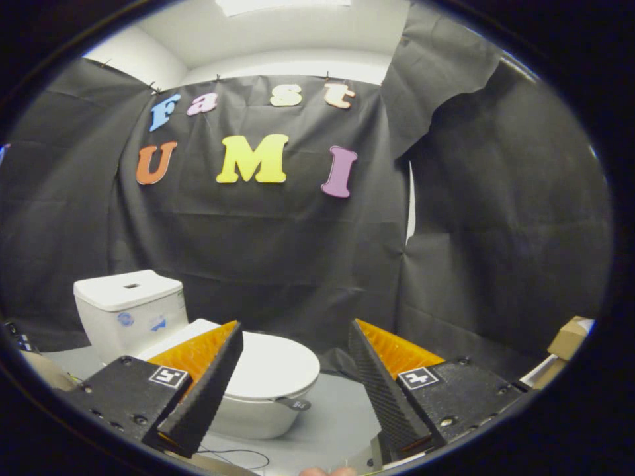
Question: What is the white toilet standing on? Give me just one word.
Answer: Floor

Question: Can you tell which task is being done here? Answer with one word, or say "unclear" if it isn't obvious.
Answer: Unclear

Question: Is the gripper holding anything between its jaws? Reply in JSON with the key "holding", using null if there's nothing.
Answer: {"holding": null}

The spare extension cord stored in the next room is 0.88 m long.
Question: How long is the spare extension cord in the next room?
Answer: 0.88 m

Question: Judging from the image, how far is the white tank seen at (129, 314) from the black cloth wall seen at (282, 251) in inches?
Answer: 31.2

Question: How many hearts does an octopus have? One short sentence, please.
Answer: An octopus has three hearts.

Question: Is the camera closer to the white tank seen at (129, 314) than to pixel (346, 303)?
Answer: Yes

